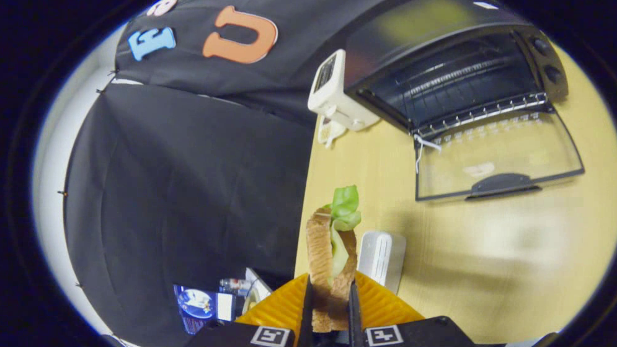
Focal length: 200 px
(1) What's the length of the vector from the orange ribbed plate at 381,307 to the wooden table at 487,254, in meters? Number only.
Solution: 0.221
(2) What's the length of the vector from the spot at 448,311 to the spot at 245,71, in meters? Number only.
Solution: 0.984
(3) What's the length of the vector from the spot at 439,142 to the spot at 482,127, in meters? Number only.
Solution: 0.088
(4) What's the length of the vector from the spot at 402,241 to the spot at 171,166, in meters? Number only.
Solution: 0.974
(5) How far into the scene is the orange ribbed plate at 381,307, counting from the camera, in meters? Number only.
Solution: 0.077
